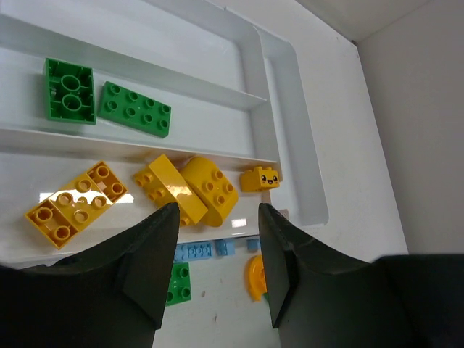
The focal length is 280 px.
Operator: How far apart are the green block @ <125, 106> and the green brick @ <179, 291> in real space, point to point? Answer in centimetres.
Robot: ~16.4 cm
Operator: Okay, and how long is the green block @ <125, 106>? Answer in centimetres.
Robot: Around 6.1 cm, longest side.
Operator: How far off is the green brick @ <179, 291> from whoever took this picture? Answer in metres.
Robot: 0.232 m or so.
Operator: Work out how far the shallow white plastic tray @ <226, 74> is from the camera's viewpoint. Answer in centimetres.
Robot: Maybe 35.9 cm.
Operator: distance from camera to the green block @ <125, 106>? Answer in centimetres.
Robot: About 24.7 cm.
